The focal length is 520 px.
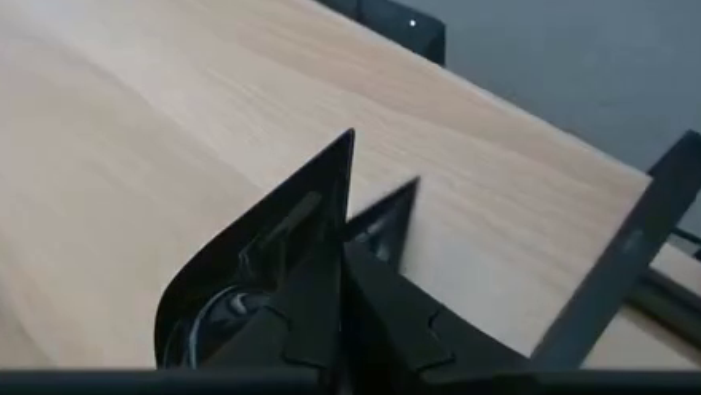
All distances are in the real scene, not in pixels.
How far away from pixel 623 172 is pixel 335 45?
0.125 meters

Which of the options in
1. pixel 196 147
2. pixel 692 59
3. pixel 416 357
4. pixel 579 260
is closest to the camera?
pixel 416 357

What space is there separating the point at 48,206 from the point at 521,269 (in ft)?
0.676

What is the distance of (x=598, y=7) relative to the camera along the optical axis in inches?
51.02

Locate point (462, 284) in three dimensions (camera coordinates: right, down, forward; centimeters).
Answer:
(3.9, 3.0, 19.1)

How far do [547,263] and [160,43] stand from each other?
203 millimetres

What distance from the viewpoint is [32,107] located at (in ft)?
0.829

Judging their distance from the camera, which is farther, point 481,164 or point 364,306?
point 481,164

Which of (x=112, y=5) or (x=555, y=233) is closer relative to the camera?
(x=555, y=233)

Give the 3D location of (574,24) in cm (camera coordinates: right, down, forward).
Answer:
(53.0, -41.5, 128.8)

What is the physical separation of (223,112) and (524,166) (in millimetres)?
129

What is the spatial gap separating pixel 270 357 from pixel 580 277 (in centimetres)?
15.3

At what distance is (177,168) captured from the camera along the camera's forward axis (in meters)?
0.226

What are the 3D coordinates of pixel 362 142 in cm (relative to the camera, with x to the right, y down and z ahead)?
(0.4, -2.3, 21.5)

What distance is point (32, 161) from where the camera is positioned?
240mm

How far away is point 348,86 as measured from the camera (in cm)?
22.5

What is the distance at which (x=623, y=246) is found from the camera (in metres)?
0.159

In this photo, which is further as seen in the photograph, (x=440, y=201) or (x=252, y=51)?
(x=252, y=51)

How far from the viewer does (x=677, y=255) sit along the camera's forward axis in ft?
1.059

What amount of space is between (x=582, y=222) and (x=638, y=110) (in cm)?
117.0

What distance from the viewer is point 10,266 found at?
0.725 ft

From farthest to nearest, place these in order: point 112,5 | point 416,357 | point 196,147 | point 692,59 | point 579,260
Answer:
point 692,59 → point 112,5 → point 196,147 → point 579,260 → point 416,357

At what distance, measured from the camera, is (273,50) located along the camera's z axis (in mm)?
238
